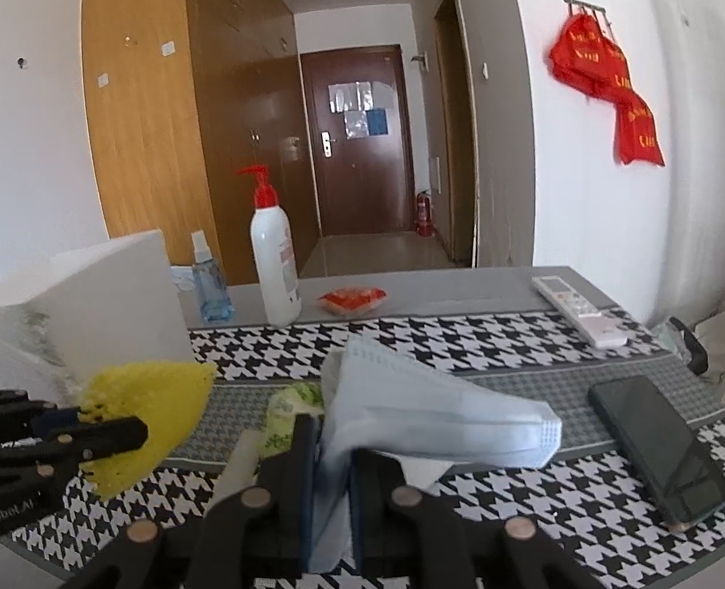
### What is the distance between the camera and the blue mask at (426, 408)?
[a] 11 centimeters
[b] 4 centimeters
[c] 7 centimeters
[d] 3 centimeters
[a] 11 centimeters

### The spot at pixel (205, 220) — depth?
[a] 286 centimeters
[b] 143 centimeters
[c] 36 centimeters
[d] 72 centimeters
[b] 143 centimeters

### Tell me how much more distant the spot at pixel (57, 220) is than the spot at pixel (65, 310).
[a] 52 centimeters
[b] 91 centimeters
[b] 91 centimeters

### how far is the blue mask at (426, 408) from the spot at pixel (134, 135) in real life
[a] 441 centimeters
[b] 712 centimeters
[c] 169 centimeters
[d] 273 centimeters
[c] 169 centimeters

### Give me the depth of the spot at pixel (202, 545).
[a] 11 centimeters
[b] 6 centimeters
[b] 6 centimeters

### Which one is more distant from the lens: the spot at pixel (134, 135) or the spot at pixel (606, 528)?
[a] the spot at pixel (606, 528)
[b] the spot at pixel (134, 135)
[b] the spot at pixel (134, 135)

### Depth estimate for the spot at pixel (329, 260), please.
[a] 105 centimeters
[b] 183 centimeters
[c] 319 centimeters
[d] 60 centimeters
[c] 319 centimeters

